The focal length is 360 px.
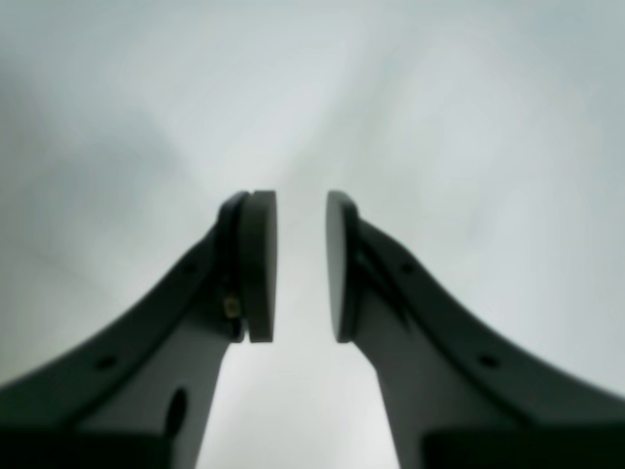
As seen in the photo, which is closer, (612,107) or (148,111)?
(148,111)

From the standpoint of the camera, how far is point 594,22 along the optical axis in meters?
0.361

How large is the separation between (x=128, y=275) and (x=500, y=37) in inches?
14.63

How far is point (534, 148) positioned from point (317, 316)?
0.246 meters

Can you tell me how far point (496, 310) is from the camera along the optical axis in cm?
29.6

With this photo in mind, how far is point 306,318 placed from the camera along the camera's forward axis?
10.11 inches

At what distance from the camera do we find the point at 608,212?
1.094 ft

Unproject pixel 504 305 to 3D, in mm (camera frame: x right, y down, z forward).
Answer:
(157, 58, 299)

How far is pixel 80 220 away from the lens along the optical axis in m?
0.225

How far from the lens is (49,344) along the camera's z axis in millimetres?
212

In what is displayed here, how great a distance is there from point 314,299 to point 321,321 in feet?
0.055

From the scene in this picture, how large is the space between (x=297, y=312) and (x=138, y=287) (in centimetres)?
10.8

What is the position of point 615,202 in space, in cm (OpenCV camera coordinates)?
(27.8, -3.0, 33.7)

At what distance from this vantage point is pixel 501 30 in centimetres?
33.3

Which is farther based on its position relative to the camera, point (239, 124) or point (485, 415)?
point (239, 124)

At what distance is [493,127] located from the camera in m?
0.318

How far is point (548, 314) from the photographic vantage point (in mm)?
307

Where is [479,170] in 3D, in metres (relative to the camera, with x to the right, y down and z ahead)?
(0.142, -0.055, 0.310)

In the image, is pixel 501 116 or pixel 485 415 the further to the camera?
pixel 501 116

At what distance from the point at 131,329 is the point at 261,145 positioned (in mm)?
221

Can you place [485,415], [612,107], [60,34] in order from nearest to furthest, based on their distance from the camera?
[485,415]
[60,34]
[612,107]

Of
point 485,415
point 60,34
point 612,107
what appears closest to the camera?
point 485,415

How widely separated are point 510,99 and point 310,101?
0.607 ft
